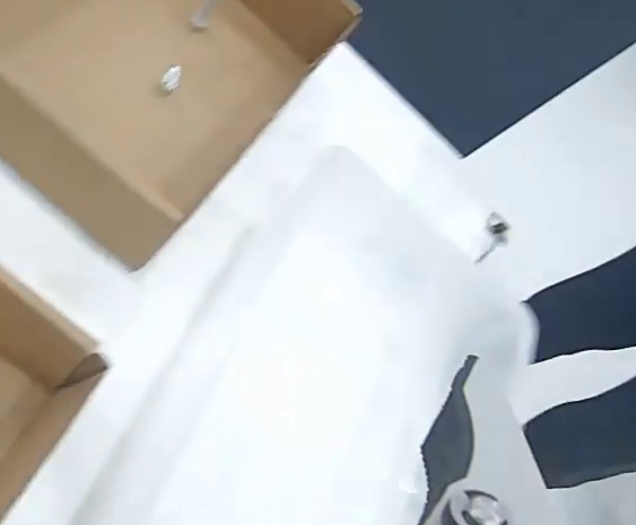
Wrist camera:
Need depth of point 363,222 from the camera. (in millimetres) 417 mm
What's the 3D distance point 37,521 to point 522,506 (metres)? 0.245 m
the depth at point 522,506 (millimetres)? 93 mm
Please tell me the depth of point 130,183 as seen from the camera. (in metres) 0.287 m
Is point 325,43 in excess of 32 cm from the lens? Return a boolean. true
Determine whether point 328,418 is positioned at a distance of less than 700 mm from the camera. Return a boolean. true
